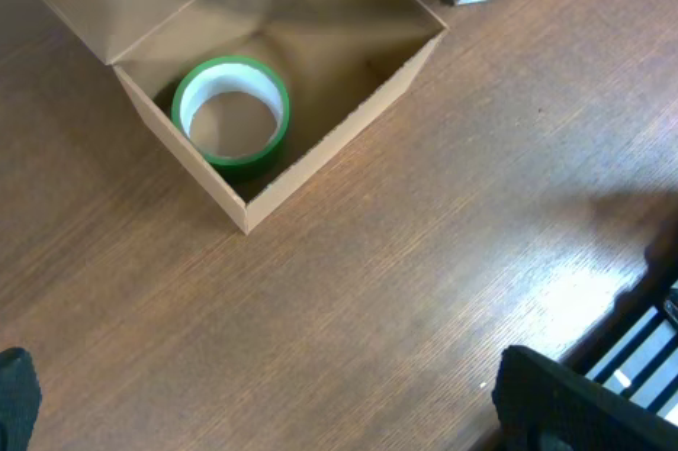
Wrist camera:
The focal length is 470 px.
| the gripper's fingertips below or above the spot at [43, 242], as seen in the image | below |
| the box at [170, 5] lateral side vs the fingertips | left |
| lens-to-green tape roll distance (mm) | 389 |
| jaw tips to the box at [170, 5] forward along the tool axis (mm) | 279 |
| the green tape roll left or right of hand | left |
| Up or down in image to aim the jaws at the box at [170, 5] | up |
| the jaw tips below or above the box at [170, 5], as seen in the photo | below |
